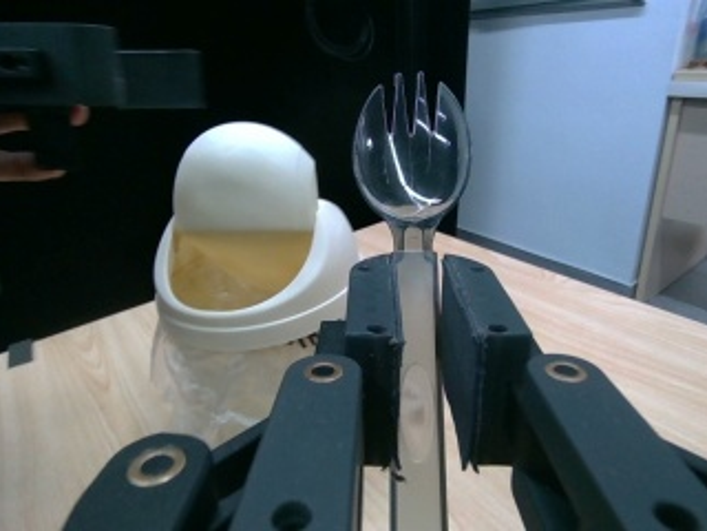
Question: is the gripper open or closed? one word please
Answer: closed

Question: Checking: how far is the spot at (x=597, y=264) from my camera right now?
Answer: Close to 159.2 centimetres.

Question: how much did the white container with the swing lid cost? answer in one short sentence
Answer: i can't tell its price from the photo.

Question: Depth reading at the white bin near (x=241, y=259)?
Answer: Roughly 32.0 centimetres from the viewpoint.

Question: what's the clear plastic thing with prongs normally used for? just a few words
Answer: eating food

